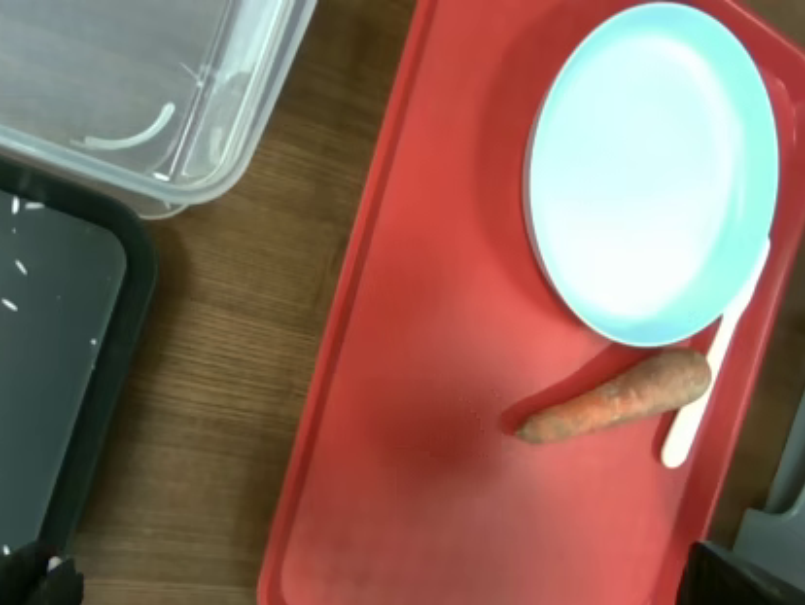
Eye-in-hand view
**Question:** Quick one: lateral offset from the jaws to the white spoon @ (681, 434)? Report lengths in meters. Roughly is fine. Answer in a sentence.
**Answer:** The left/right displacement of the white spoon @ (681, 434) relative to the tool tip is 0.19 m to the right.

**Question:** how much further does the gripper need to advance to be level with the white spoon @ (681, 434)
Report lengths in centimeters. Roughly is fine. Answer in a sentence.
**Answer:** Looking down the gripper's axis, the fingertips are behind the white spoon @ (681, 434) by 27 cm.

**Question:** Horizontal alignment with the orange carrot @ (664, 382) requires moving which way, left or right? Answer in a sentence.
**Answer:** In the photo, the orange carrot @ (664, 382) is found to the right of the gripper.

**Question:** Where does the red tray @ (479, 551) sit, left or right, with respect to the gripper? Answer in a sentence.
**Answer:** In the photo, the red tray @ (479, 551) is found to the right of the gripper.

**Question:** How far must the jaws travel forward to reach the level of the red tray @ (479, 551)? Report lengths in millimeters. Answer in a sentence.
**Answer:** The forward offset of the red tray @ (479, 551) from the gripper's fingertips along the gripper's axis is 204 mm.

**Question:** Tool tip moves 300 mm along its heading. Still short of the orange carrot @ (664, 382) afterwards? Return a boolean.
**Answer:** false

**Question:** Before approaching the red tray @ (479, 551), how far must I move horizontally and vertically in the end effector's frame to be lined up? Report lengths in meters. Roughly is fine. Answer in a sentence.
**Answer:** The in-plane displacement from the gripper axis to the red tray @ (479, 551) amounts to 0.06 m to the right and 0.19 m down.

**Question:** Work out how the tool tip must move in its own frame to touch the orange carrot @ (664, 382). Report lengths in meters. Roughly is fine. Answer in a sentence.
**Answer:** Using the gripper's own axes, the move from the fingertips to the orange carrot @ (664, 382) is 0.16 m to the right, 0.10 m down and 0.24 m forward.

